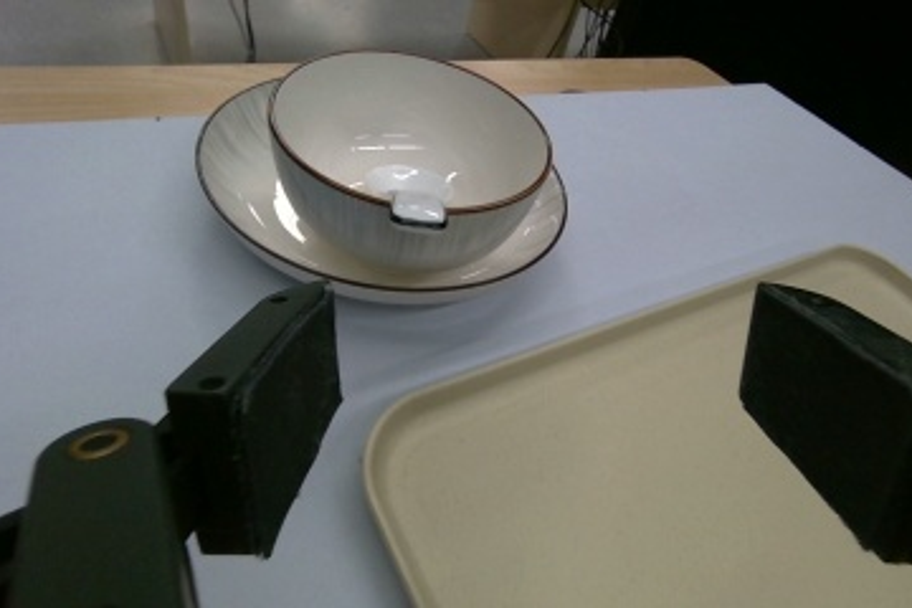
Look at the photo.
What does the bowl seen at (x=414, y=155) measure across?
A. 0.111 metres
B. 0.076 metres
A.
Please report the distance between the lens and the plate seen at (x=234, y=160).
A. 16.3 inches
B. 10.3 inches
B.
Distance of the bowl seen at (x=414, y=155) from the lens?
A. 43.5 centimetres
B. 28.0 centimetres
B.
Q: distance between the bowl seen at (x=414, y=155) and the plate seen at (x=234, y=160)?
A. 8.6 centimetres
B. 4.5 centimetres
A.
